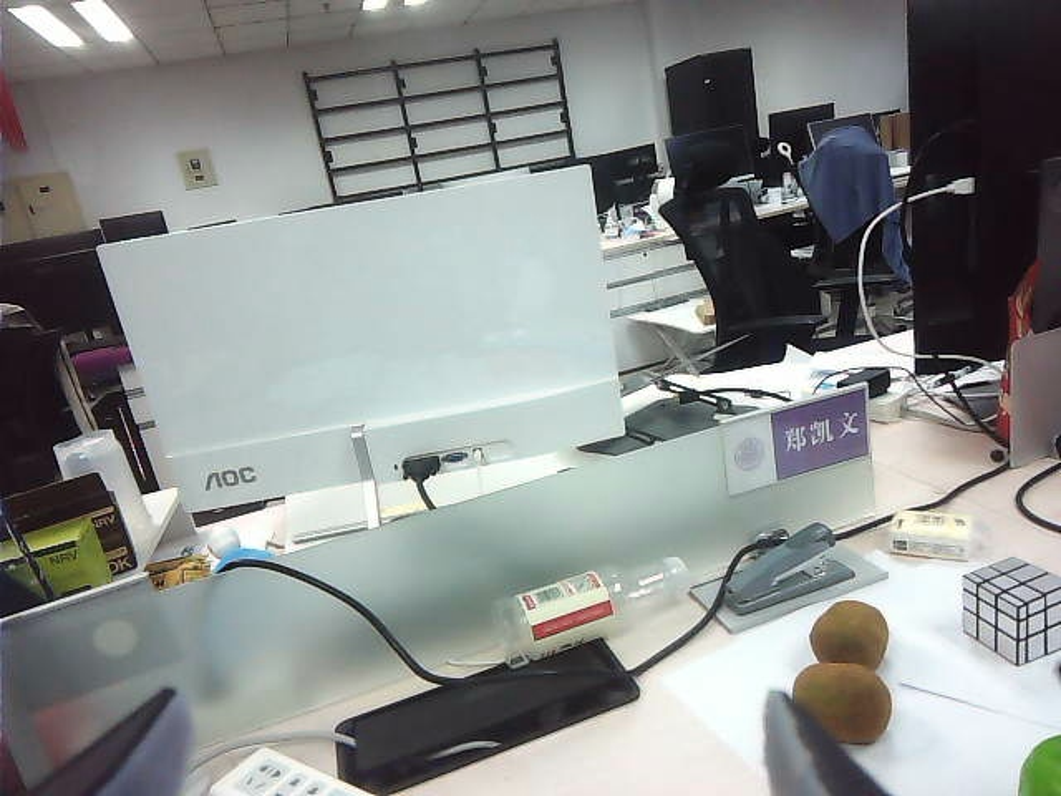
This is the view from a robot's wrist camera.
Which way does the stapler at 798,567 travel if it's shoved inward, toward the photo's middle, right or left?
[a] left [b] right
[a] left
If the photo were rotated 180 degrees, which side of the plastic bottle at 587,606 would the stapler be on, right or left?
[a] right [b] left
[b] left
